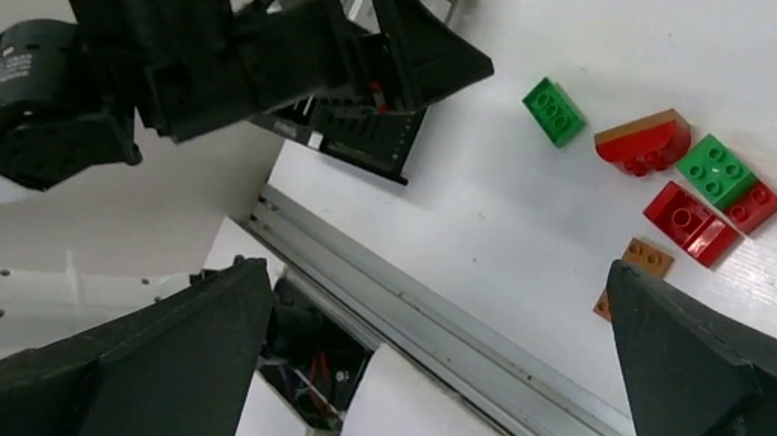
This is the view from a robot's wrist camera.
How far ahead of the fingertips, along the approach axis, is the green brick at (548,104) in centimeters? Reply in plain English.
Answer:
Looking down the gripper's axis, the fingertips are behind the green brick at (548,104) by 31.4 centimetres.
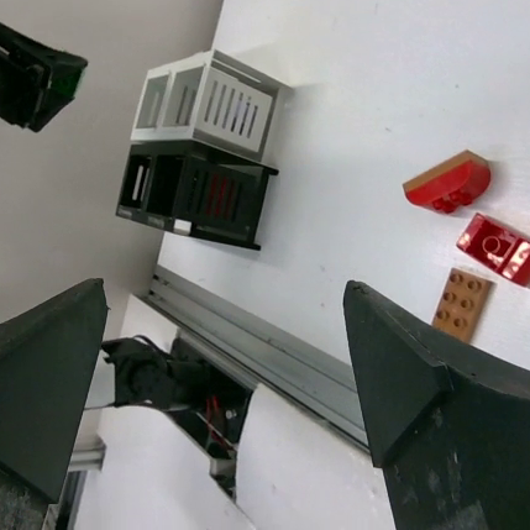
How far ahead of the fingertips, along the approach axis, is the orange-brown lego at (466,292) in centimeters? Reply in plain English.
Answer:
Looking down the gripper's axis, the fingertips are behind the orange-brown lego at (466,292) by 13.0 centimetres.
